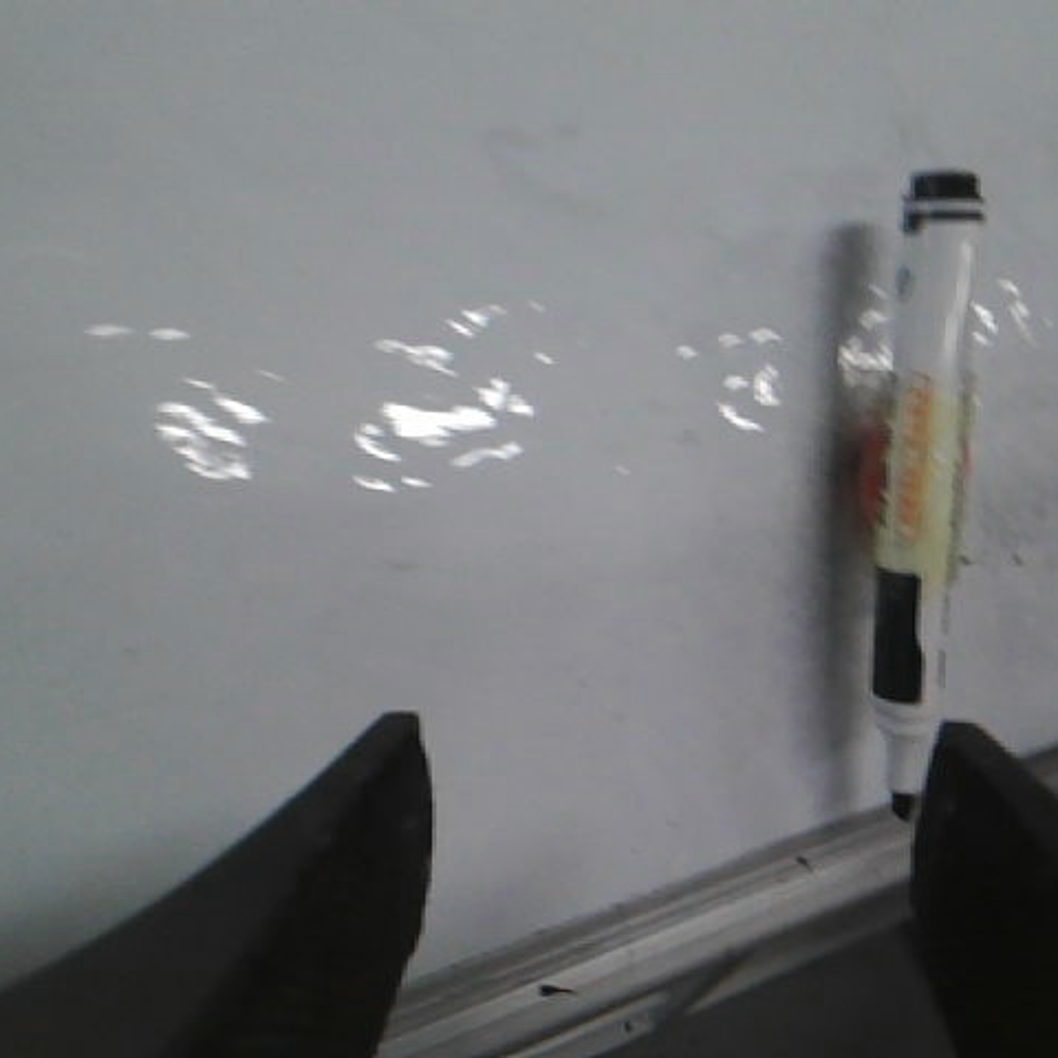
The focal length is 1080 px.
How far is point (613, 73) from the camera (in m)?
0.199
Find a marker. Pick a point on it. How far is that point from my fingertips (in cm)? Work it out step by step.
Where the fingertips would meet: pixel (681, 794), depth: about 11.6 cm
Marker: pixel (931, 413), depth: about 21.8 cm
Forward = object depth - fingertip depth = 21.8 - 11.6 = 10.2 cm
Right of the fingertips: about 5.0 cm
Down from the fingertips: about -4.7 cm
Distance = sqrt(forward^2 + right^2 + down^2) = sqrt(10.2^2 + 5.0^2 + (-4.7)^2) = 12.3 cm
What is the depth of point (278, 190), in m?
0.174
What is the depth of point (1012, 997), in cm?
9.3
